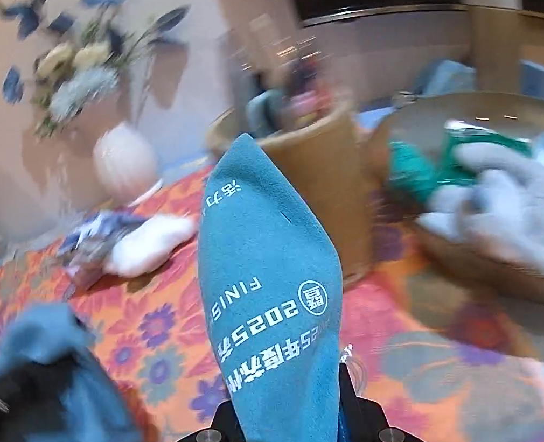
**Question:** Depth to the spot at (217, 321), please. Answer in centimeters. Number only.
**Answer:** 7.9

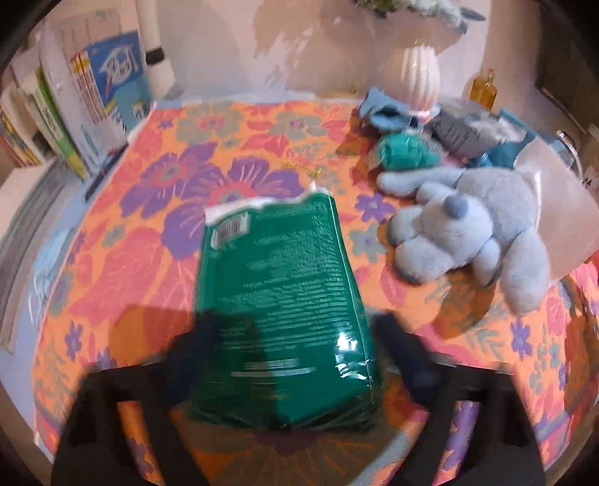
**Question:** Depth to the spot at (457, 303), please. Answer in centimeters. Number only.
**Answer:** 11.6

